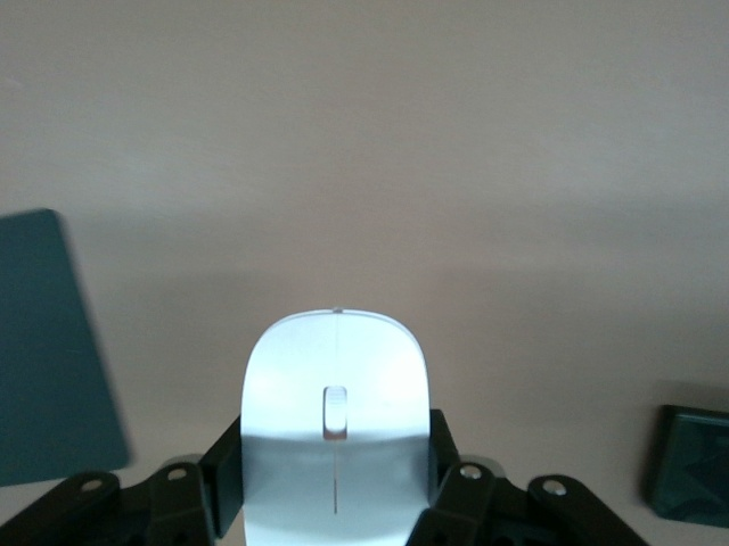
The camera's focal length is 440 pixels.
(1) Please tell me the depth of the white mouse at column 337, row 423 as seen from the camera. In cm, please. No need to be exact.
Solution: about 13cm
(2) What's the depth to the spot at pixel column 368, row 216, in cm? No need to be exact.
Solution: about 31cm
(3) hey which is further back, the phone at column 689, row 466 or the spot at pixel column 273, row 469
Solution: the phone at column 689, row 466
